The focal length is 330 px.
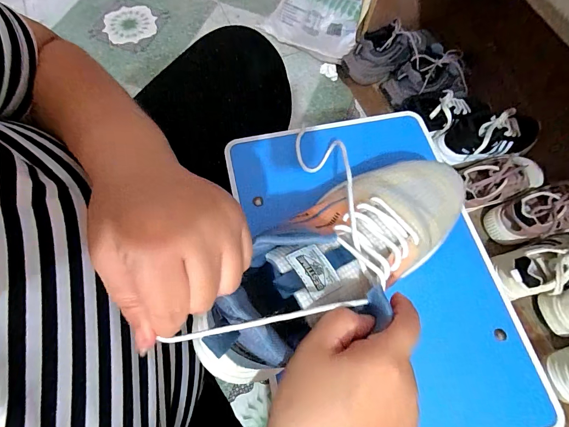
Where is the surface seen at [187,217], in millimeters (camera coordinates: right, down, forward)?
(-47, 2, 153)

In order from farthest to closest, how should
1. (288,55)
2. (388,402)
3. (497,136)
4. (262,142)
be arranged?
(288,55), (497,136), (262,142), (388,402)

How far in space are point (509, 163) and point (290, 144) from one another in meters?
0.555

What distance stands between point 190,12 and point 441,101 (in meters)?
0.828

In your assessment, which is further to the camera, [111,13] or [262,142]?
[111,13]

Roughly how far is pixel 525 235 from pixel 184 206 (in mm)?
738

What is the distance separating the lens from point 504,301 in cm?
31.8

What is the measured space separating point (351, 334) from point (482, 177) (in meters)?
0.642

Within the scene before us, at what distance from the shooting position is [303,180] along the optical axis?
0.364m

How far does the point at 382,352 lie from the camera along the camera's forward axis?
0.180 m

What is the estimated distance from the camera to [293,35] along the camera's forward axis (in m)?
0.972

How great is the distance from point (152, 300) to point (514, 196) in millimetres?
785

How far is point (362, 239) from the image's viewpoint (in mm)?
258

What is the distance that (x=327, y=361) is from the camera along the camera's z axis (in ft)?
0.599

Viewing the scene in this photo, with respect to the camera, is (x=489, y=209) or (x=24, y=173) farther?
(x=489, y=209)

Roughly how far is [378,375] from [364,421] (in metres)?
0.024

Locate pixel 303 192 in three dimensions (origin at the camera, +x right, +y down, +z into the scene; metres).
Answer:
(0.019, -0.021, 0.357)

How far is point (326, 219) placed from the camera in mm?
276

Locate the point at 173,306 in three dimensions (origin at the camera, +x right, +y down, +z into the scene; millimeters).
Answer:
(-53, 44, 149)

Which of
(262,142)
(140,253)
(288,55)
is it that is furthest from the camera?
(288,55)

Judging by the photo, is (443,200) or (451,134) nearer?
(443,200)

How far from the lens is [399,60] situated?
82.7 cm

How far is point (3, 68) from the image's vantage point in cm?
24.2
